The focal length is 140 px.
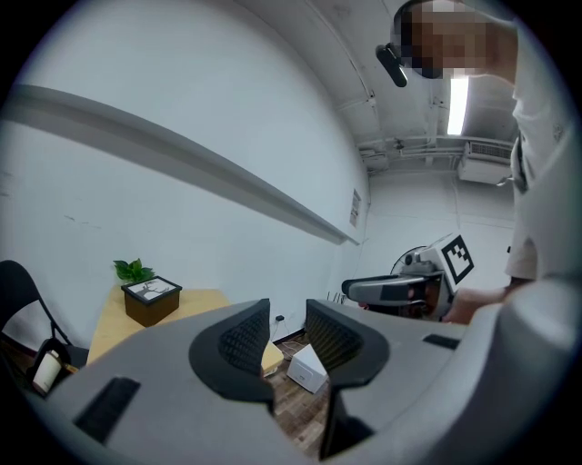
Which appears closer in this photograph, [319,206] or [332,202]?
[319,206]

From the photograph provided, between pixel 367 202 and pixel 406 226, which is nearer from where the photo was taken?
pixel 406 226

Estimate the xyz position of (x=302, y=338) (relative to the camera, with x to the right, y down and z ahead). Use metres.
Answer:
(0.137, 1.386, 1.534)

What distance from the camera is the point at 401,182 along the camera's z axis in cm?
238.9

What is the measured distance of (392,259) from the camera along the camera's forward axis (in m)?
2.188

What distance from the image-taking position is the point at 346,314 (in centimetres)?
7.5

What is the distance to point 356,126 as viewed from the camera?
1.778m

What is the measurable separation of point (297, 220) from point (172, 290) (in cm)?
111.0

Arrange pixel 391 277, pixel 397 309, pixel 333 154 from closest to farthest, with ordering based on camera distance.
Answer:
pixel 397 309
pixel 391 277
pixel 333 154

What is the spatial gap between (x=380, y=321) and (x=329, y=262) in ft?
6.537

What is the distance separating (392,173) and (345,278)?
2.523 metres

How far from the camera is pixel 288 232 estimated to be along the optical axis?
1251mm

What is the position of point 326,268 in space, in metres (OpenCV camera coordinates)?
(0.505, 0.517, 1.914)

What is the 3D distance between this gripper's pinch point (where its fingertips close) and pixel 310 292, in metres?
1.724

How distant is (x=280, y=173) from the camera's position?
35.95 inches

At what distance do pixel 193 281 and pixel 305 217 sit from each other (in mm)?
1112

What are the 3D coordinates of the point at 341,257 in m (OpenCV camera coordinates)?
(0.823, 0.414, 2.186)

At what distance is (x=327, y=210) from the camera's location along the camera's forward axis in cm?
145.3

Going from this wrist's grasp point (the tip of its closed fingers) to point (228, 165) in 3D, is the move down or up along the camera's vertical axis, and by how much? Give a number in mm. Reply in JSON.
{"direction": "up", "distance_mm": 437}

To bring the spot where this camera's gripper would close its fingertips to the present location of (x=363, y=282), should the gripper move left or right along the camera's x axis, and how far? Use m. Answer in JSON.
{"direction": "right", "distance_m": 0.090}

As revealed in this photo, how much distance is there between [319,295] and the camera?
1.856 metres

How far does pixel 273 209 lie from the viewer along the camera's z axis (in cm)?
108.9

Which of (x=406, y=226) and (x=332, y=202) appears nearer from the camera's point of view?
(x=332, y=202)

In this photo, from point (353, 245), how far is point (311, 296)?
4.265 feet

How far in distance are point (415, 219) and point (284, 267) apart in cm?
261.6

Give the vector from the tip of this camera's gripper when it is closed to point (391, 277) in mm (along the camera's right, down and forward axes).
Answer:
(157, 21, 82)

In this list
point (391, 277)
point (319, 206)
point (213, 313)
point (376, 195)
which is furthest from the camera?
point (376, 195)
